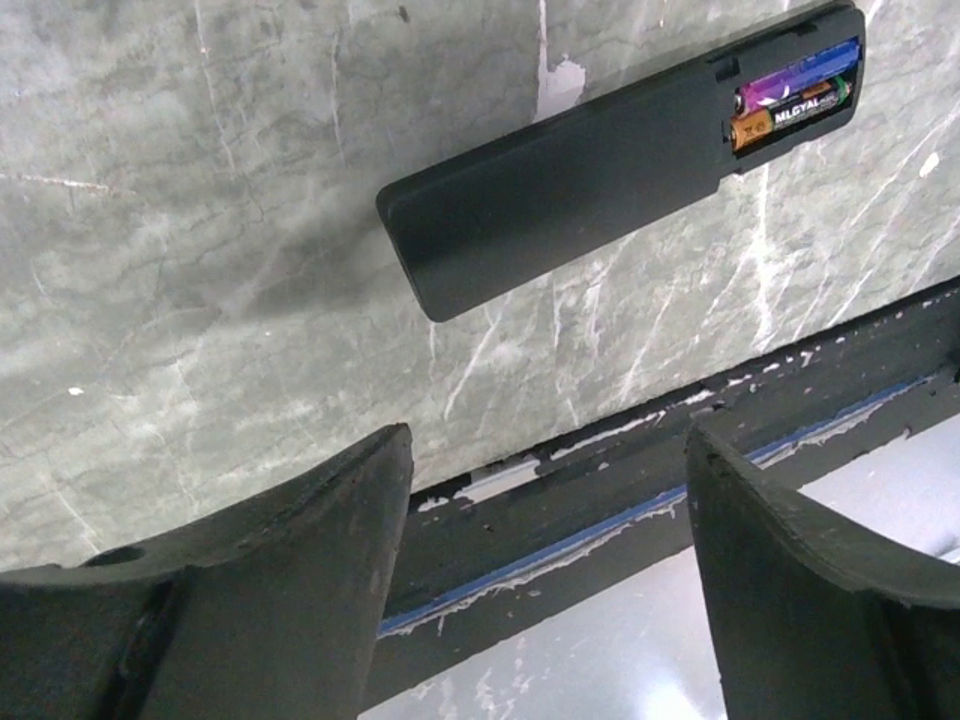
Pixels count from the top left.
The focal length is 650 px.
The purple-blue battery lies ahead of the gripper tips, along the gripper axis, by 0.093 m.
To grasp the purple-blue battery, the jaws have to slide right.
